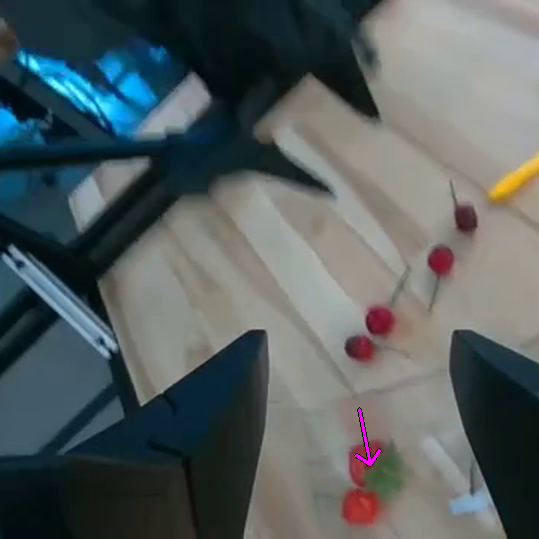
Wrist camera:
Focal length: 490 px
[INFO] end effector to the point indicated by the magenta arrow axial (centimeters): 16
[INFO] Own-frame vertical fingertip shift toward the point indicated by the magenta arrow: down
